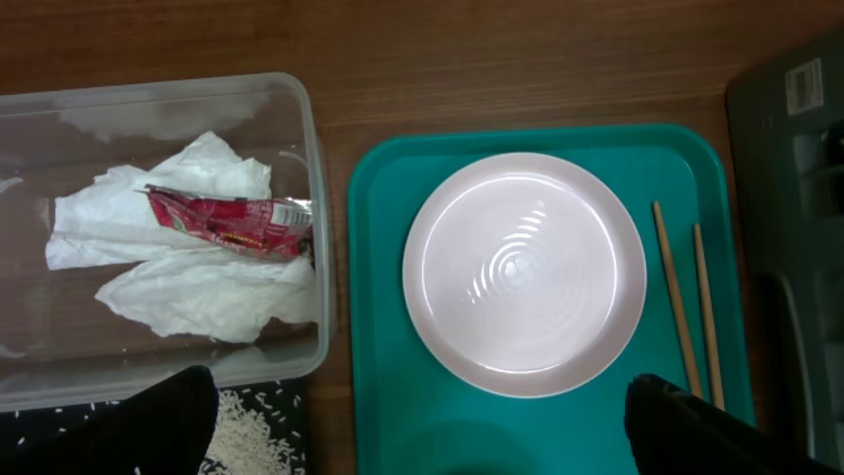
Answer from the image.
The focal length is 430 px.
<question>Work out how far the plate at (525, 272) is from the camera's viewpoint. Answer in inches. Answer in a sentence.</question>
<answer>From where the picture was taken, the plate at (525, 272) is about 13.7 inches away.</answer>
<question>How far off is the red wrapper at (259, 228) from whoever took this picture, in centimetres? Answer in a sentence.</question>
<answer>In this image, the depth of the red wrapper at (259, 228) is roughly 31.9 centimetres.</answer>
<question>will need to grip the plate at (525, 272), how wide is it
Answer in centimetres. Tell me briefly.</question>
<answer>The breadth of the plate at (525, 272) is about 19.3 centimetres.</answer>
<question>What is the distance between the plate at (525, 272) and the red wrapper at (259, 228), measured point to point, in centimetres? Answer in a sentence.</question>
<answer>The vector from the plate at (525, 272) to the red wrapper at (259, 228) has a length of 21.0 centimetres.</answer>
